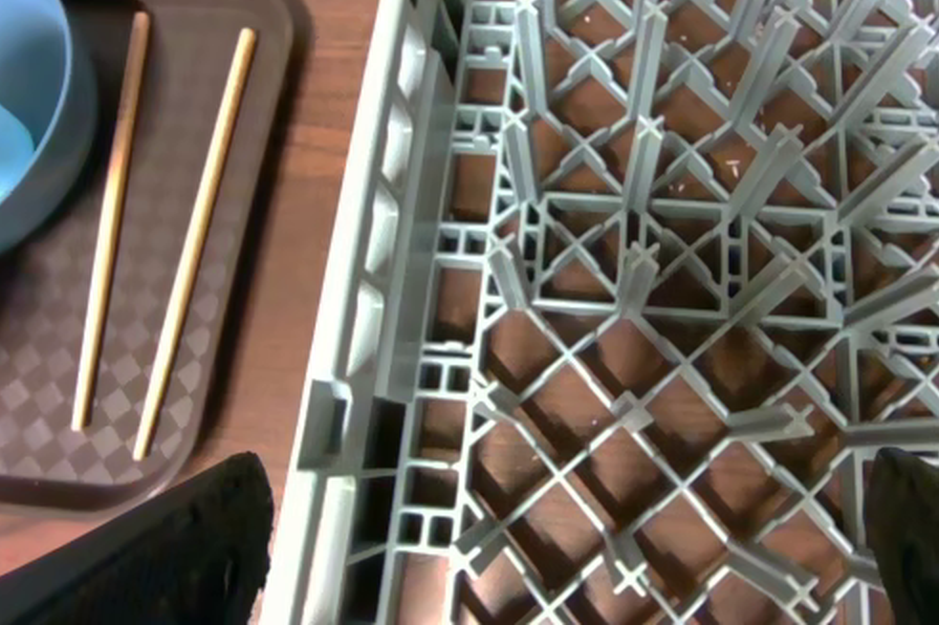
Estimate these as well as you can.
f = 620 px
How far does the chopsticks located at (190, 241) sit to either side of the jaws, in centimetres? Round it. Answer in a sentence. The lateral move that lines the hand up with the chopsticks located at (190, 241) is 19 cm to the left.
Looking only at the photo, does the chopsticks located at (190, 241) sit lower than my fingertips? No.
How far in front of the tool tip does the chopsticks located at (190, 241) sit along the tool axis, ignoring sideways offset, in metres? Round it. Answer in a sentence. Ignoring sideways offset, the chopsticks located at (190, 241) is ahead of the fingertips along the tool axis by 0.23 m.
